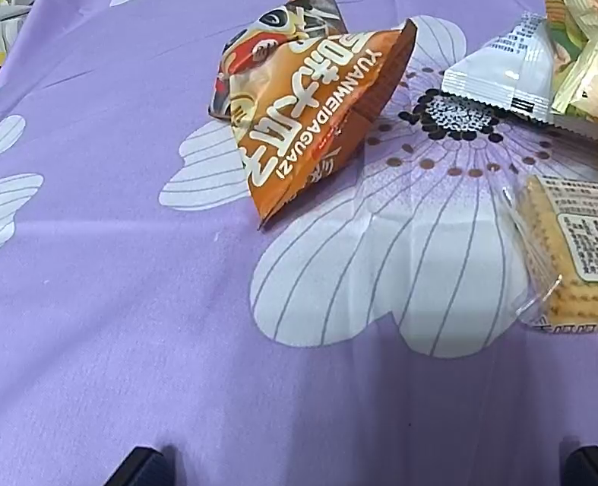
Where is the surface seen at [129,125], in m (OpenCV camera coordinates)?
(-0.086, -0.061, 0.220)

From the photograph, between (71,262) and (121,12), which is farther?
(121,12)

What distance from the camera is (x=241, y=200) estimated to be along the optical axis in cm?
16.9

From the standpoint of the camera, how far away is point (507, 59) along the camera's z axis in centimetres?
18.3

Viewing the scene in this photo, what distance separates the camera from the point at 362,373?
0.378 ft

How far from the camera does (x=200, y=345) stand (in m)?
0.126

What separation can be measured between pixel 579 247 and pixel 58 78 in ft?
1.094

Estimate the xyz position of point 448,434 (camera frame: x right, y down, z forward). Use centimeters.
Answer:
(3.5, 4.5, 10.0)

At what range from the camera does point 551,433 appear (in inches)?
3.76

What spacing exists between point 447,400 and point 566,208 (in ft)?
0.242

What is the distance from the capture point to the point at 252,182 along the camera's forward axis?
0.538 feet

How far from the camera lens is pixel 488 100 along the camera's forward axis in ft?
0.618

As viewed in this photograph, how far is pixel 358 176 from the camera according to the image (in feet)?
0.565

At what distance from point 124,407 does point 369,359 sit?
0.068m

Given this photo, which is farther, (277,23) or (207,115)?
(207,115)

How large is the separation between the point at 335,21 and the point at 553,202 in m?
0.110

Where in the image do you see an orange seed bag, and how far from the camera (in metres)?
(305, 106), 0.150 metres

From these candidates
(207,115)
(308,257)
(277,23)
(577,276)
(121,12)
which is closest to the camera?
(577,276)

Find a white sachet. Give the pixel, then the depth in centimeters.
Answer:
(503, 79), 18.3 centimeters
